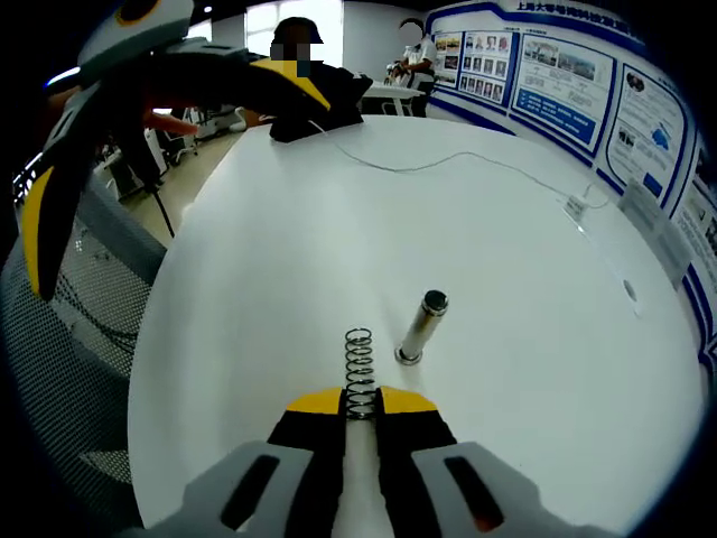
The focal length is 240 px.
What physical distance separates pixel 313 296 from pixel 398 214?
12.4cm

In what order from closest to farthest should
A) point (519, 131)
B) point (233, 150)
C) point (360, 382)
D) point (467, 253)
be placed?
point (360, 382)
point (467, 253)
point (233, 150)
point (519, 131)

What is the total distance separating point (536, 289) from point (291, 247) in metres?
0.223

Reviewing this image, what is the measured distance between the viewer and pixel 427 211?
0.237m

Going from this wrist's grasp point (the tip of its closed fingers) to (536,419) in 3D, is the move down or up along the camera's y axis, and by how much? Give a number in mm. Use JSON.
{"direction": "down", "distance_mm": 32}

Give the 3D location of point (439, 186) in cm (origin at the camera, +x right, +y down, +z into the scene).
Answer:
(10.0, -11.7, 27.8)

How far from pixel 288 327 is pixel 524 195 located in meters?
0.378

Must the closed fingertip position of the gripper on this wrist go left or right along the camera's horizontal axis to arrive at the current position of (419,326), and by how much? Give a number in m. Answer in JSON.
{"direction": "right", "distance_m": 0.022}

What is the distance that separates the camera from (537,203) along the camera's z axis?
0.937 feet

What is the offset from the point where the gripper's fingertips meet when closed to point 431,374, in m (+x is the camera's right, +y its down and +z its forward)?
(0.038, -0.003, 0.004)

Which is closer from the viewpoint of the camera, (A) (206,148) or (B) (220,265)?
(B) (220,265)

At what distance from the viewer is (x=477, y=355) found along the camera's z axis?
0.137 meters

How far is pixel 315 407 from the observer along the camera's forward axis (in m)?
0.080

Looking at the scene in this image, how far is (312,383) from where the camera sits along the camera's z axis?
124mm

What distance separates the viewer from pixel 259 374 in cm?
12.4

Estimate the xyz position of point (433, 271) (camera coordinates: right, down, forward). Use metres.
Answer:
(0.056, -0.005, 0.182)

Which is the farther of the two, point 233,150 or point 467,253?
point 233,150

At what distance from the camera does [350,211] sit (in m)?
0.231

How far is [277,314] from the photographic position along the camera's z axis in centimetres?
15.2

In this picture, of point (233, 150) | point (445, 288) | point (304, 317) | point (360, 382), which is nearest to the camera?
point (360, 382)

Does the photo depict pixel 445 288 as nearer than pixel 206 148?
Yes

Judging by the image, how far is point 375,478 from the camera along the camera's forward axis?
90mm

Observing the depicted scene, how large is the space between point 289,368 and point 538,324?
18.8cm

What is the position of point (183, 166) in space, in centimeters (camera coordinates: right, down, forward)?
(-264.9, -164.3, 245.8)

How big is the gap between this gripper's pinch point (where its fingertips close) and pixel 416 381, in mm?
27

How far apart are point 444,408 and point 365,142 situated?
1.363 feet

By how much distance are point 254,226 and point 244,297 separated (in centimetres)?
8.6
